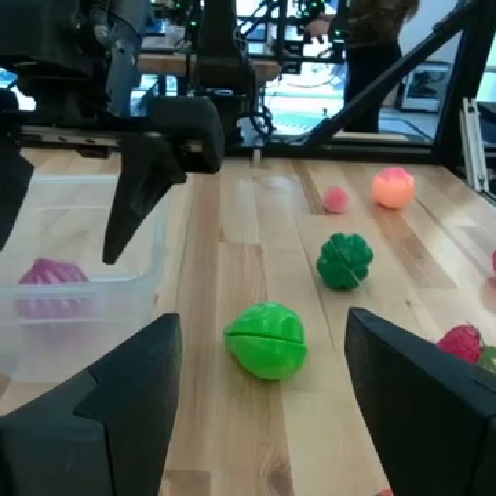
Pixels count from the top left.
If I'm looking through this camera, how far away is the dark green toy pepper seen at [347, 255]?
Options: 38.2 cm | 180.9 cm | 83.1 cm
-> 38.2 cm
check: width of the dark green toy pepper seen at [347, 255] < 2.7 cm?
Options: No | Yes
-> No
